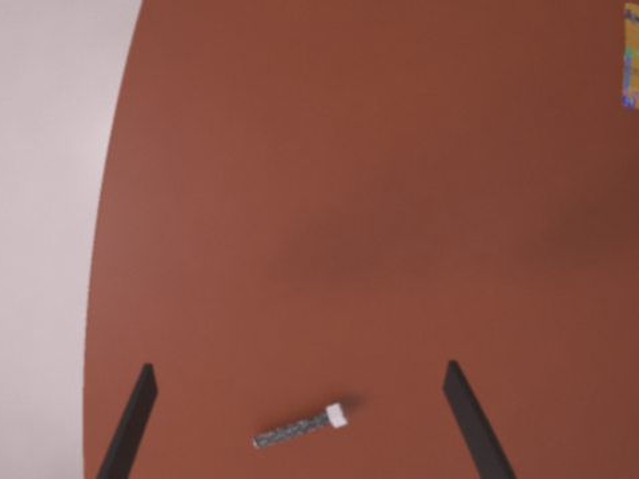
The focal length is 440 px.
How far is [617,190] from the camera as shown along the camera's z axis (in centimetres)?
19.8

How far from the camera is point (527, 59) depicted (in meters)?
0.172

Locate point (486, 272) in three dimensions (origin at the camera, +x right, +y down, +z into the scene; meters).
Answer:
(0.084, 0.016, 0.209)

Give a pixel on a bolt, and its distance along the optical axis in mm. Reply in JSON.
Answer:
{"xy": [304, 425], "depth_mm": 228}

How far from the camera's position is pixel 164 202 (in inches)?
7.30

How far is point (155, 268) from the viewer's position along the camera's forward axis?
19.7 cm

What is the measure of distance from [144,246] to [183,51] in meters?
0.090

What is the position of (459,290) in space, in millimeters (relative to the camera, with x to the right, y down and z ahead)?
(70, 25, 212)

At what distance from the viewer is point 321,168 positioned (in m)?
0.185

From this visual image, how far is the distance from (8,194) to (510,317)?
3.994 ft

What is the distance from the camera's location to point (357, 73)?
0.171m

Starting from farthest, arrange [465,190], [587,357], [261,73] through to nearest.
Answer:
[587,357]
[465,190]
[261,73]

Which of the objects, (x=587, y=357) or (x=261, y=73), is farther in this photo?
(x=587, y=357)

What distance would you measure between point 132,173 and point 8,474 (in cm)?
207.3

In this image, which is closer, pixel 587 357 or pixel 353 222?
pixel 353 222

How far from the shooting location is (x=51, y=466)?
54.16 inches

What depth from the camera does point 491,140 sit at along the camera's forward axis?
0.185m

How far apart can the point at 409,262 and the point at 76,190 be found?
1034mm
